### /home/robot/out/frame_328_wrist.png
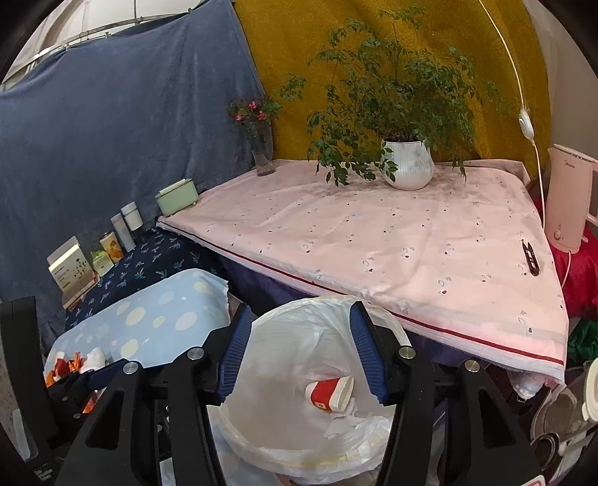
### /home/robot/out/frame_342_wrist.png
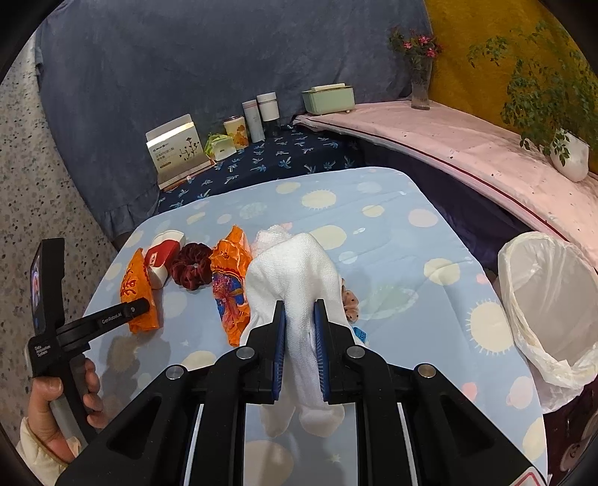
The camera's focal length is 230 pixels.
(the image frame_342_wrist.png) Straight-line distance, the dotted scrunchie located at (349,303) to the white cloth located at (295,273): 12.0cm.
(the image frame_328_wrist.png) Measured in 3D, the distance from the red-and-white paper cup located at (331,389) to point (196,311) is 30.1cm.
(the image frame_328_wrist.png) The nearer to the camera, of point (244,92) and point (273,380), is point (273,380).
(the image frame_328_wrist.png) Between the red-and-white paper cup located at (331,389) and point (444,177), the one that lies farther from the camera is point (444,177).
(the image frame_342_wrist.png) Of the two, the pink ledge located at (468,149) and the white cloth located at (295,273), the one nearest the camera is the white cloth.
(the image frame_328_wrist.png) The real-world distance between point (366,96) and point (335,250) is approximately 38.7cm.
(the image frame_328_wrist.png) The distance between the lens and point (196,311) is 40.7cm.
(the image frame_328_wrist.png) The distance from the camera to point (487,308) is 21.8cm.
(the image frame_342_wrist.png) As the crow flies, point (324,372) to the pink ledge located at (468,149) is 59.8cm.
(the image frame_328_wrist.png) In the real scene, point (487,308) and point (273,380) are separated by 35.9cm, point to point.
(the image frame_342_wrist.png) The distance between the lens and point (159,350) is 22.7cm.
